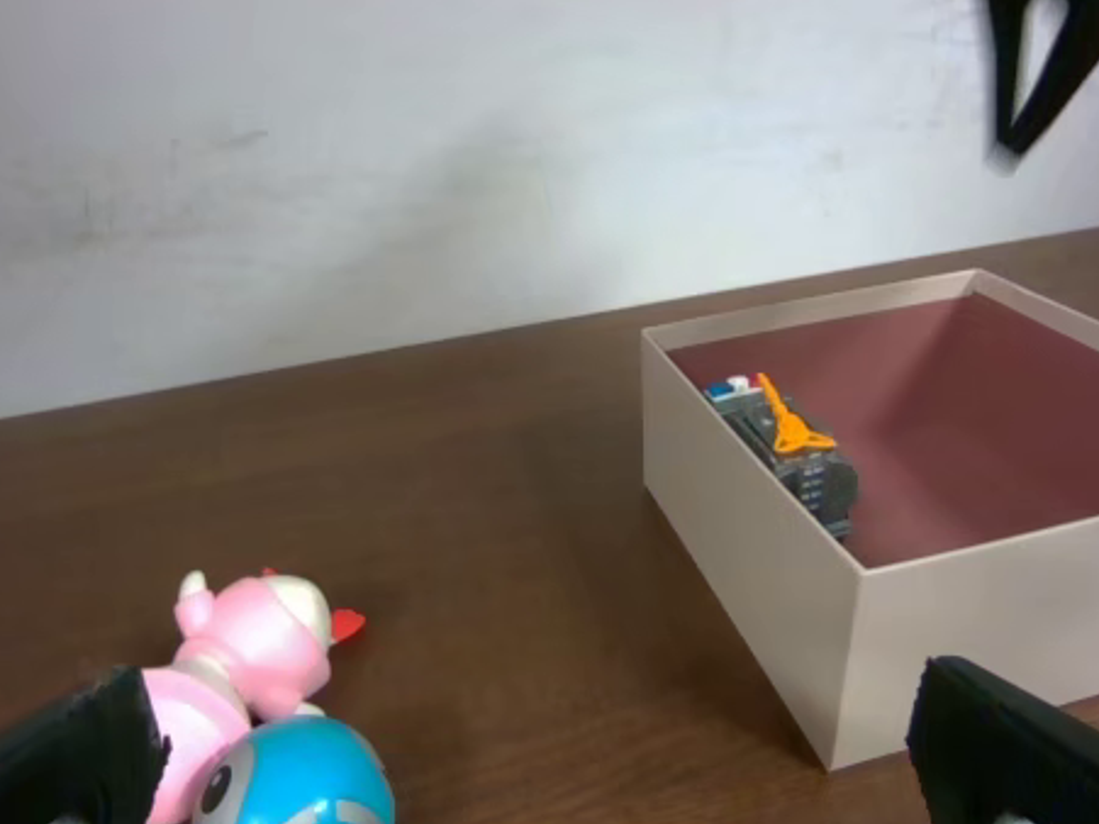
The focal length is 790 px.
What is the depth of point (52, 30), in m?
0.485
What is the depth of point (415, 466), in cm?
47.4
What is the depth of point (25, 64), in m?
0.490
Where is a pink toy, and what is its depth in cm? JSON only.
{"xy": [261, 630], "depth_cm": 30.4}
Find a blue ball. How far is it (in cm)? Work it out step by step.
Position in the image: (293, 800)
Endpoints: (205, 788), (388, 788)
Span in the image = 388 − 205 = 183 px
Actual span ≈ 5.2 cm
Depth = focal length × actual span ÷ span in the image = 790 × 5.2 ÷ 183 = 22.4 cm
